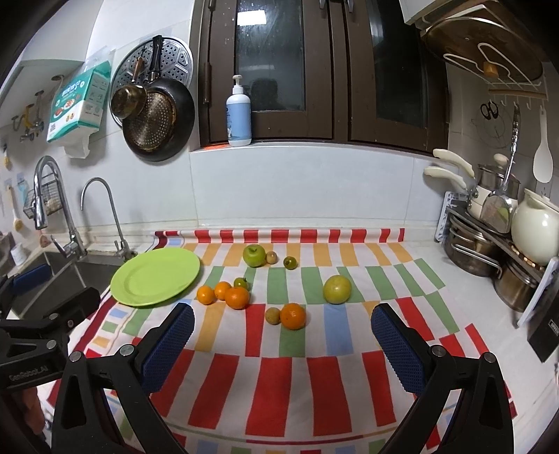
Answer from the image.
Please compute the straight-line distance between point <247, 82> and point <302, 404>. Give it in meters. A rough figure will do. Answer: Roughly 0.68 meters in a straight line.
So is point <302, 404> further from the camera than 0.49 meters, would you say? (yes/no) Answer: no
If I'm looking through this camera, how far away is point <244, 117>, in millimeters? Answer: Its depth is about 449 millimeters.
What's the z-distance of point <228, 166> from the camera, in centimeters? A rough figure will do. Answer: Its depth is about 50 centimeters.
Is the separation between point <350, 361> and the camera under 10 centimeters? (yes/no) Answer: no
